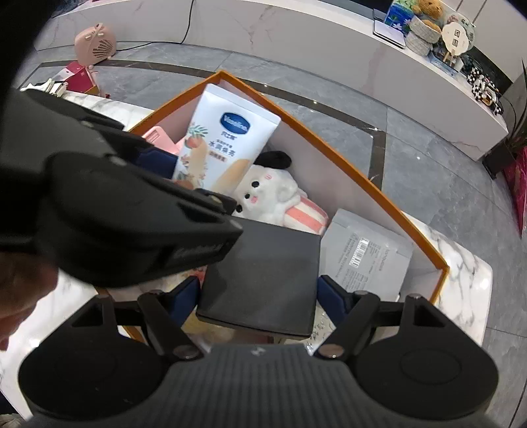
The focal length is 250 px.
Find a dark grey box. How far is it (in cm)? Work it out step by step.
Position in the image: (263, 278)
Edges: (207, 268), (316, 287)
Size in the image = √((316 - 207)² + (287 - 268)²) = 111 px
True size ≈ 5.8 cm
Depth = focal length × true size / size in the image = 250 × 5.8 / 111 = 13.1 cm
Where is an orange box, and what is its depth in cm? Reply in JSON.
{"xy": [362, 178], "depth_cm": 18.6}
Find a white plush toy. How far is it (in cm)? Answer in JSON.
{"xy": [267, 194], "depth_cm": 22.2}
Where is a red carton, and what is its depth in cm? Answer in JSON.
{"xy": [81, 77], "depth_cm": 52.5}
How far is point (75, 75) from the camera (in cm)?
50.0
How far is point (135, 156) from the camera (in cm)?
14.0
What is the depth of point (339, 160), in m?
0.193
